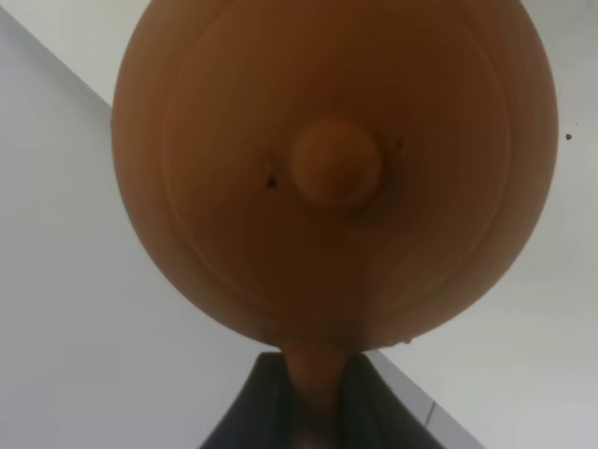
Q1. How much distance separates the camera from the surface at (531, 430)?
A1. 13.4 in.

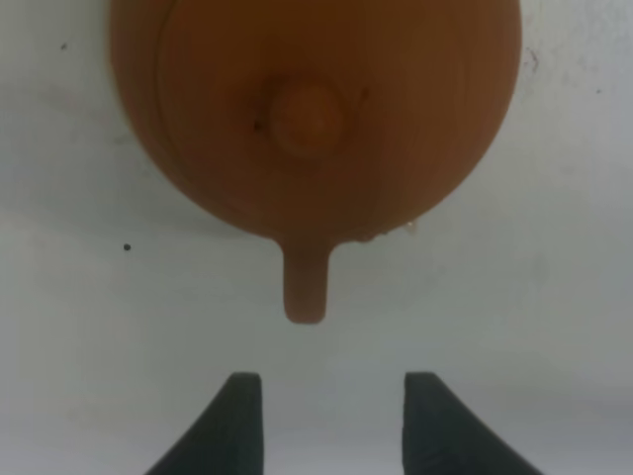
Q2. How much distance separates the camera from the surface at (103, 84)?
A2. 7.4 in.

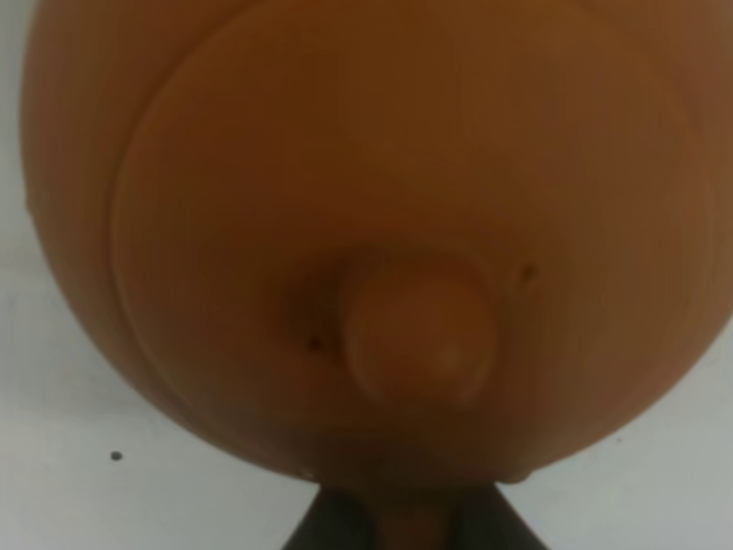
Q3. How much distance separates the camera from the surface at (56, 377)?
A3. 7.0 in.

